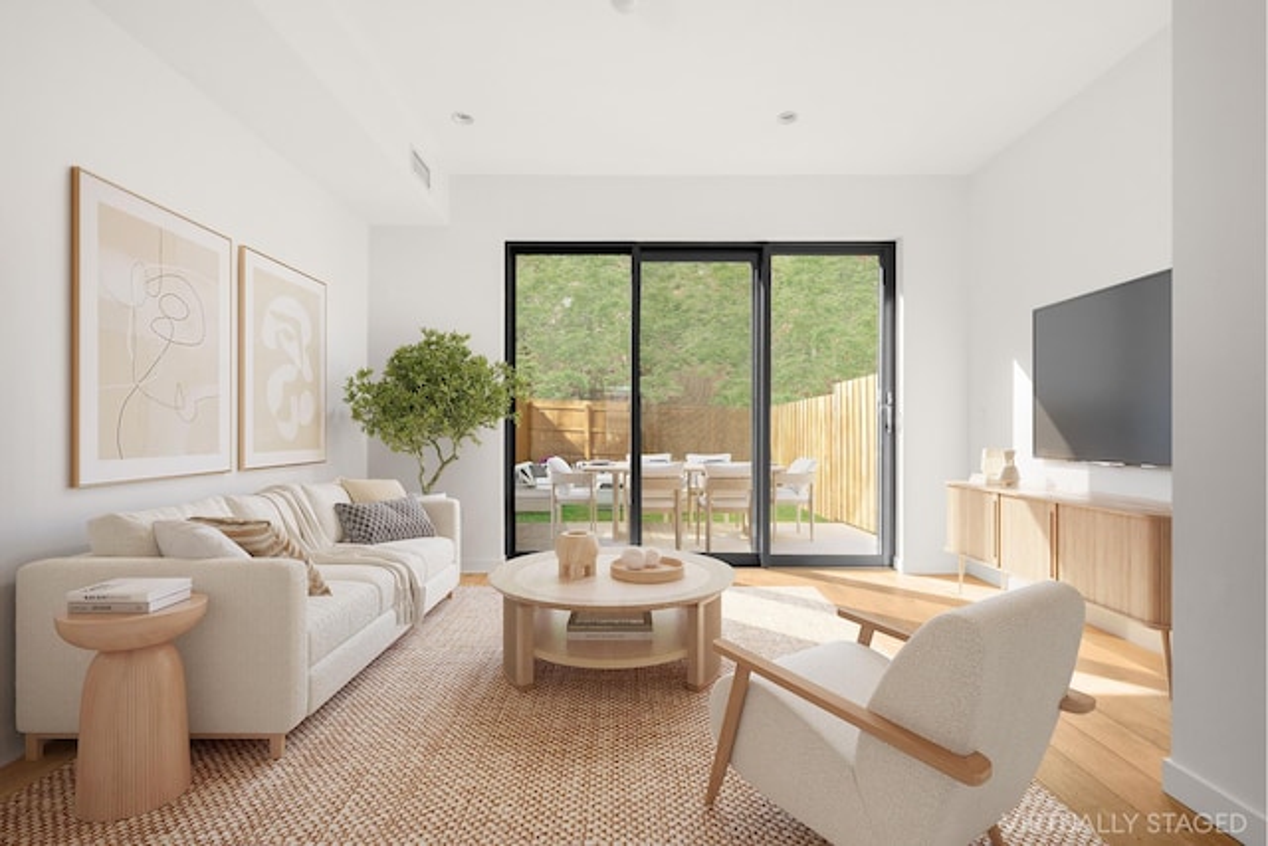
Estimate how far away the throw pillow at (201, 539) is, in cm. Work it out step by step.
Opposite edges: (158, 552), (247, 552)
Actual size ≈ 30.5 cm
Apparent size = 247 - 158 = 89 px
Focal length ≈ 650 px
Distance from the camera = focal length * actual size / apparent size = 650 * 30.5 / 89 = 222.8 cm
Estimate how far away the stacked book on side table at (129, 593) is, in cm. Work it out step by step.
Opposite edges: (66, 596), (192, 594)
Actual size ≈ 35.7 cm
Apparent size = sqrt((192 - 66)^2 + (596 - 594)^2) = 126 px
Distance from the camera = focal length * actual size / apparent size = 650 * 35.7 / 126 = 184.2 cm
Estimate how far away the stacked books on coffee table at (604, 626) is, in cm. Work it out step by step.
Opposite edges: (566, 626), (653, 626)
Actual size ≈ 38.1 cm
Apparent size = 653 - 566 = 87 px
Distance from the camera = focal length * actual size / apparent size = 650 * 38.1 / 87 = 284.7 cm
